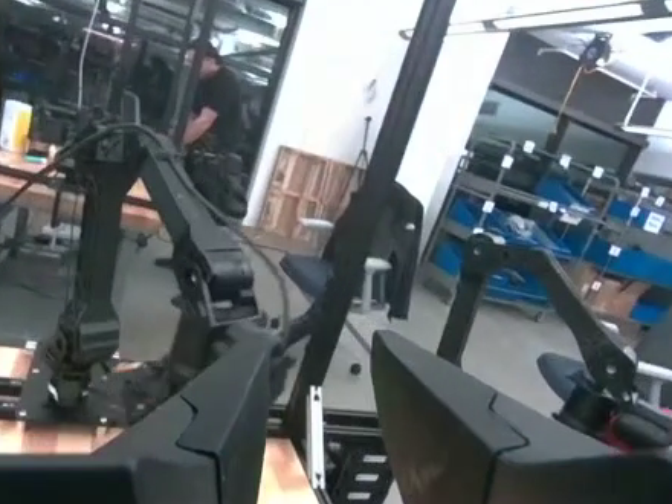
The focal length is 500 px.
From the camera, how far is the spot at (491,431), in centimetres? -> 6.5 cm
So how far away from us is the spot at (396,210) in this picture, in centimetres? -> 276.3 cm
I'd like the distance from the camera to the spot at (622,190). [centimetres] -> 521.5 cm
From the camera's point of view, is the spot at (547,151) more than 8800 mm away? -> no
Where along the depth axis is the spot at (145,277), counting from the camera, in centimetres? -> 334.1 cm
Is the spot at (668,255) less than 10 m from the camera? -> yes
